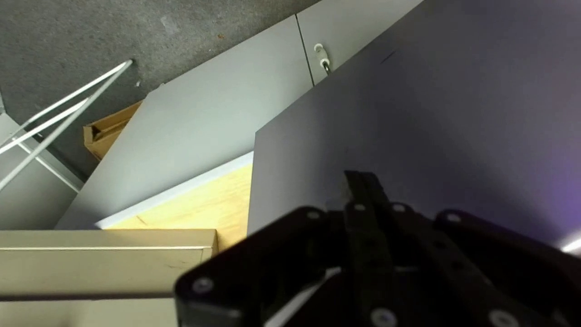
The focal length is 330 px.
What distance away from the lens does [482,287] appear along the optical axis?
7.8 centimetres

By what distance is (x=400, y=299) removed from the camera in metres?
0.075

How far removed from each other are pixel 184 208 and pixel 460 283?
20.46 inches

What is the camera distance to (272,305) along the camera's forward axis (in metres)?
0.100

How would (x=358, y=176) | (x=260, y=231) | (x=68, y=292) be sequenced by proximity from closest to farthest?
(x=260, y=231)
(x=358, y=176)
(x=68, y=292)

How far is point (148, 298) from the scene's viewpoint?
46.2 cm

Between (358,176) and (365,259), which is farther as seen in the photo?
(358,176)

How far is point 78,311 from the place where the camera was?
0.415m

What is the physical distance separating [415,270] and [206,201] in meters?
0.479

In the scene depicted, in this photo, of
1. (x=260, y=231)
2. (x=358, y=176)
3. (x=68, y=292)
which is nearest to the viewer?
(x=260, y=231)

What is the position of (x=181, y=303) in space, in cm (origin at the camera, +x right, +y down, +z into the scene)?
(-2.6, 3.3, 7.9)

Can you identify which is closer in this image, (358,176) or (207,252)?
(358,176)

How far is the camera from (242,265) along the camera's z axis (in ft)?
0.307

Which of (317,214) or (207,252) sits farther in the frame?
(207,252)

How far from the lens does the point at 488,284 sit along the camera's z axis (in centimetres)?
7.9

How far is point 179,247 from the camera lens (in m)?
0.530

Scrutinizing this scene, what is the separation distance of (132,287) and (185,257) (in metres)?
0.082

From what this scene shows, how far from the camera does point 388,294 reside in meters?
0.075

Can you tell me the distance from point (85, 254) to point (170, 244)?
12.1cm

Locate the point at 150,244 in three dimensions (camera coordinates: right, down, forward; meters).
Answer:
(-0.227, 0.128, 0.533)

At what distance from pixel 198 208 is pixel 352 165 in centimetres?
38.9

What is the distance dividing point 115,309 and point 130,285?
5.3 cm

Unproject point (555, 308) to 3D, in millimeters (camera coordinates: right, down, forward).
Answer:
(73, 40, 92)
